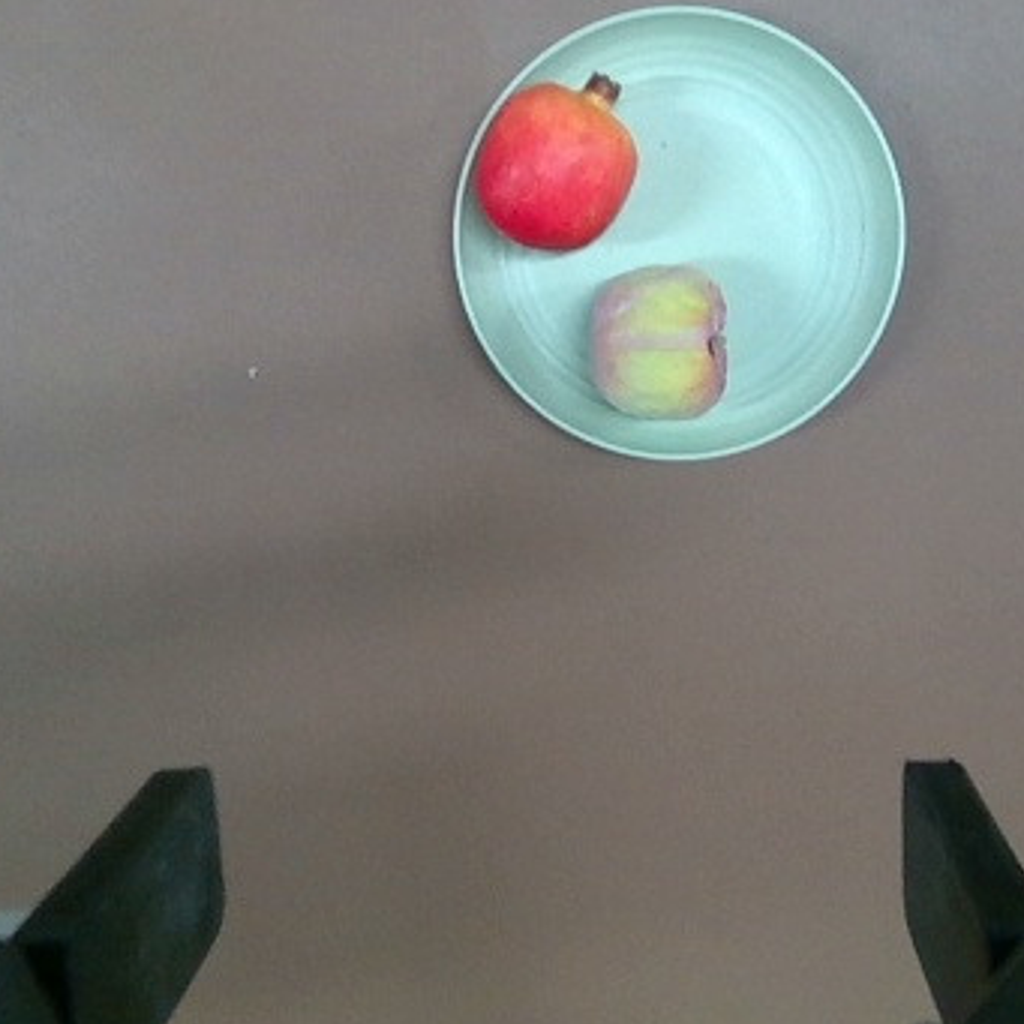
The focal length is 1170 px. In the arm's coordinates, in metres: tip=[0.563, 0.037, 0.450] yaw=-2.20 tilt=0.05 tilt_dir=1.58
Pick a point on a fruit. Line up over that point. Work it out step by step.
Fruit: pixel (560, 154)
Spot straight below the gripper: (642, 367)
Offset right in the image ≈ -0.036 m
Offset up in the image ≈ 0.099 m
Image right, in the arm's axes = (cos(yaw), sin(yaw)) = (cos(-2.20), sin(-2.20)) = (-0.589, -0.808)
Image up, in the arm's axes = (-sin(yaw), cos(yaw)) = (0.808, -0.589)
Move = offset right × image right + offset up × image up = -0.036 × (-0.589, -0.808) + 0.099 × (0.808, -0.589) = (0.101, -0.029) m
Goal = tip + move = (0.563, 0.037) + (0.101, -0.029) = (0.664, 0.008) m
Length of the move = √(0.101² + (-0.029)²) = 0.105 m
Lined up before moving (within 0.02 m)? 0.105 ≥ 0.02, so no
